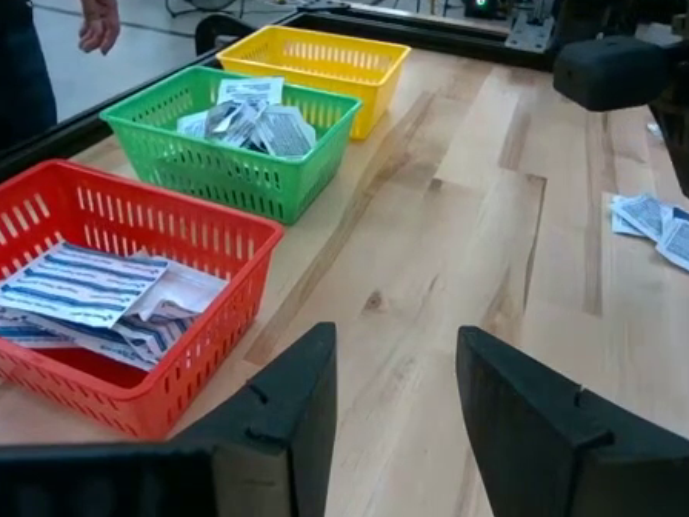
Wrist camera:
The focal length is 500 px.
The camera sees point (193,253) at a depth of 27.7 cm.
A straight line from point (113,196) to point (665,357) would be 31.8 cm long.
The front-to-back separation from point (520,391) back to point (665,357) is 19.4 cm.
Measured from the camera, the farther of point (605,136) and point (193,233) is point (605,136).
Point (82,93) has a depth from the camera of 255.6 cm.
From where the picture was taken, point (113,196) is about 27.9 cm away.
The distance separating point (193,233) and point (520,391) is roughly 22.7 cm.
